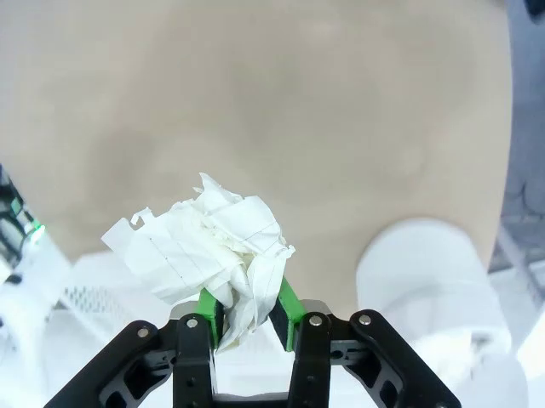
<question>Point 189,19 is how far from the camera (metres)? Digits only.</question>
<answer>0.201</answer>
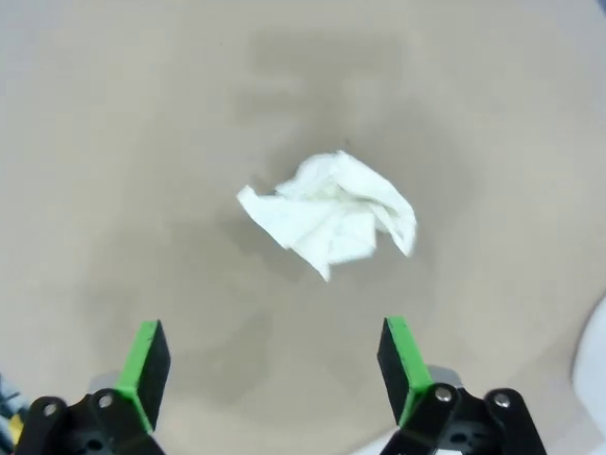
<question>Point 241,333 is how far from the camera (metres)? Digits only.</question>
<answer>0.246</answer>
